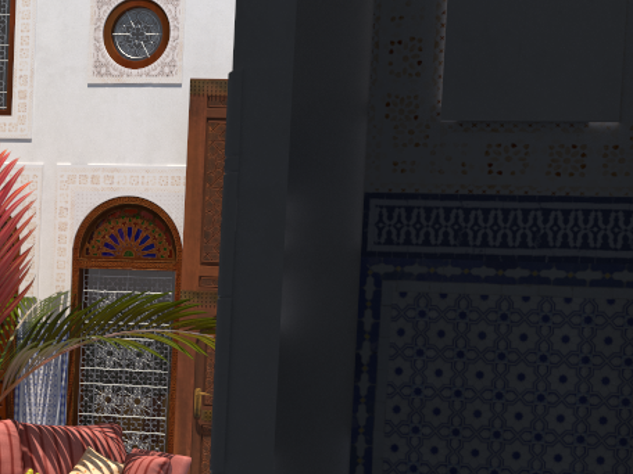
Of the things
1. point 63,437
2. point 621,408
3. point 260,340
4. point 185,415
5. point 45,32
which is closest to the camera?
point 260,340

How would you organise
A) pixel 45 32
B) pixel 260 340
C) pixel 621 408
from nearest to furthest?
pixel 260 340
pixel 621 408
pixel 45 32

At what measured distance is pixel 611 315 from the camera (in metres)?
1.76

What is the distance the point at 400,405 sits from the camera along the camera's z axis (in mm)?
1809

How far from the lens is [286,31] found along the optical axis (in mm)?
1620

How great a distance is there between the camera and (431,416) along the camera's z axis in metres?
1.80

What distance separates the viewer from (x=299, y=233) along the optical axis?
189cm

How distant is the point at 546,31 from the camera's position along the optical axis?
1.83 meters

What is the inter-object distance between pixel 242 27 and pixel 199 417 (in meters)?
5.10

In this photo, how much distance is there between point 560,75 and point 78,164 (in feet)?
17.8

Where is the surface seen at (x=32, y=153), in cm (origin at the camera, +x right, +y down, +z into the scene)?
(-160, -46, 704)

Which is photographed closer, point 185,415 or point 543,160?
point 543,160

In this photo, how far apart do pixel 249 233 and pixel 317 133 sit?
1.16 feet

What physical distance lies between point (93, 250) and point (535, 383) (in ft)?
17.6

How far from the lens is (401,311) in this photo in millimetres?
1828

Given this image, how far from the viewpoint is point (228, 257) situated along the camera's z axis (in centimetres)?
159

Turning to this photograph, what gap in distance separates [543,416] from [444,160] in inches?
16.0

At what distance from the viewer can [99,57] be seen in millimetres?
7023

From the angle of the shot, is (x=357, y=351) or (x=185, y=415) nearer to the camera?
(x=357, y=351)

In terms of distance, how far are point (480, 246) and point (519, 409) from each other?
25 centimetres

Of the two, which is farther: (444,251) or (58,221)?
(58,221)

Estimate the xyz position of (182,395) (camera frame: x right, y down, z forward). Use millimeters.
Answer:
(-728, 857, 6560)

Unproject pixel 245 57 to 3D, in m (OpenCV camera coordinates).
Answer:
(-0.09, -0.23, 1.63)
